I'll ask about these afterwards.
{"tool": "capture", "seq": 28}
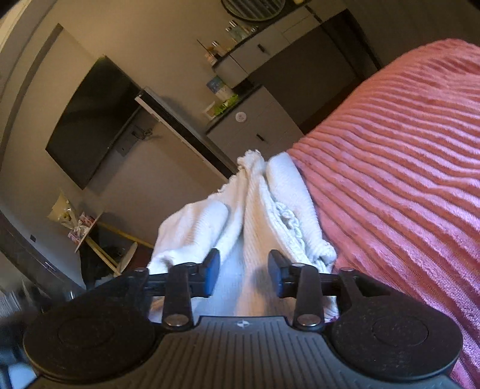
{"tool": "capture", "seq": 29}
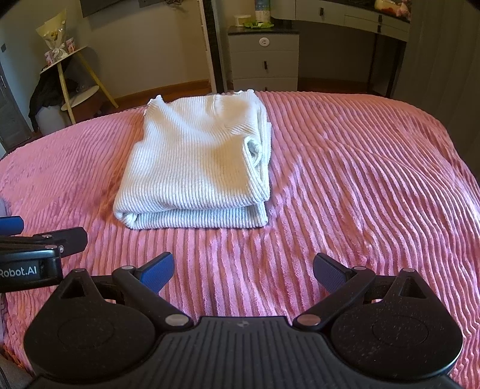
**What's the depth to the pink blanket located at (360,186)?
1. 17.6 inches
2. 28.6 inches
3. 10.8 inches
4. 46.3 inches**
3

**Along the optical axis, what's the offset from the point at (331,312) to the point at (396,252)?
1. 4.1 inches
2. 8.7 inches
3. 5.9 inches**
3

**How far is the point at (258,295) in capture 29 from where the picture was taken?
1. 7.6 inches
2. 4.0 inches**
1

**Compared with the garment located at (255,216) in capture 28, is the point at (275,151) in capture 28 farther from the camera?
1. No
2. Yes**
2

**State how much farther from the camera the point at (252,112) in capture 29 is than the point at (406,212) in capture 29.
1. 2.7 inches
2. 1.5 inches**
1

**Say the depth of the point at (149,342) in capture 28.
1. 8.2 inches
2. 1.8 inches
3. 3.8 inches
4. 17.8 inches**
2

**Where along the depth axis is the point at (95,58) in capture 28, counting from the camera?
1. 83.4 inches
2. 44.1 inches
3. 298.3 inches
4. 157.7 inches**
2

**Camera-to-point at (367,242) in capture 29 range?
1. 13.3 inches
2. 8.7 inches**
2

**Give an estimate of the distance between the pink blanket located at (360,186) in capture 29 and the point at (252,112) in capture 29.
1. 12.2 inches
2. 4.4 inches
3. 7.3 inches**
3

